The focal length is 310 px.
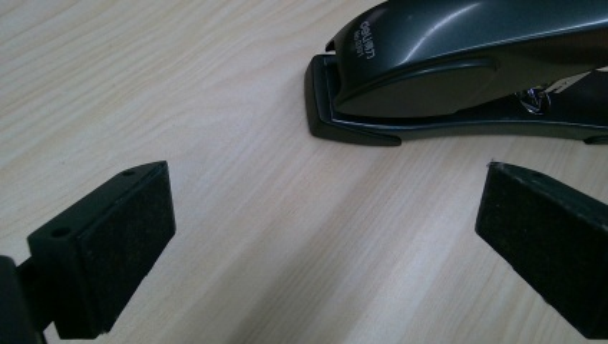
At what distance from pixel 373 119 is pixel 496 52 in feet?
0.198

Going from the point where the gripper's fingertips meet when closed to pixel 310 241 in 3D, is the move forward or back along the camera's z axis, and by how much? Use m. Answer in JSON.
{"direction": "forward", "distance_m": 0.036}

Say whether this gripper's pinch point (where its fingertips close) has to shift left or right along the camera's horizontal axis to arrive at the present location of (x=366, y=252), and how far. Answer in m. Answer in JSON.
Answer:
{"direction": "right", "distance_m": 0.020}

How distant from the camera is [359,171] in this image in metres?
0.167

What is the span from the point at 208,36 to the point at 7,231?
0.450 ft

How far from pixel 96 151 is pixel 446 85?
6.46 inches

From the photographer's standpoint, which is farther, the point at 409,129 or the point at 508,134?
the point at 508,134

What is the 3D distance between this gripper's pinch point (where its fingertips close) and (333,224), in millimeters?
48

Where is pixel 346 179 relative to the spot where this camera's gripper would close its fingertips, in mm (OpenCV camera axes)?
(12, 2, 52)

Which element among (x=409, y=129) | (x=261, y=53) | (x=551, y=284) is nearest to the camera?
(x=551, y=284)

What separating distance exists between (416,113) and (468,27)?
0.044 metres

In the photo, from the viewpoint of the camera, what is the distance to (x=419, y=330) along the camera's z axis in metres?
0.140

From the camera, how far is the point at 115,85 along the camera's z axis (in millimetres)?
163

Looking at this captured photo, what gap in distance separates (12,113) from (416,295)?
211 millimetres

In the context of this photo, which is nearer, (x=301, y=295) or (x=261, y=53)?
(x=301, y=295)

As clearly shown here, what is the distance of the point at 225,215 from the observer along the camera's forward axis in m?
0.146

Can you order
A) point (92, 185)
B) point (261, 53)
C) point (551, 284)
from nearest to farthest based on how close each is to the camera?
point (551, 284), point (92, 185), point (261, 53)

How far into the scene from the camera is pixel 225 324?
12.9 cm

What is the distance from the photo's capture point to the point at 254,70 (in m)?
0.181

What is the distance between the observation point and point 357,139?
0.168 meters

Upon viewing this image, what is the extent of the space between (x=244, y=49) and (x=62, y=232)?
153 mm

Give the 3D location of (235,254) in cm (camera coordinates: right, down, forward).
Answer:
(-3.1, 3.7, 14.0)

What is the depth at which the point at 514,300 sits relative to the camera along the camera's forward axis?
0.153m

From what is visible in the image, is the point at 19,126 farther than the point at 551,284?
Yes

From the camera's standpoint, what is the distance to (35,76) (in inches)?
6.21

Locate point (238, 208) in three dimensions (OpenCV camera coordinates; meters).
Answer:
(-0.031, 0.017, 0.149)

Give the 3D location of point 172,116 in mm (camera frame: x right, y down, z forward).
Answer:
(-68, -29, 161)
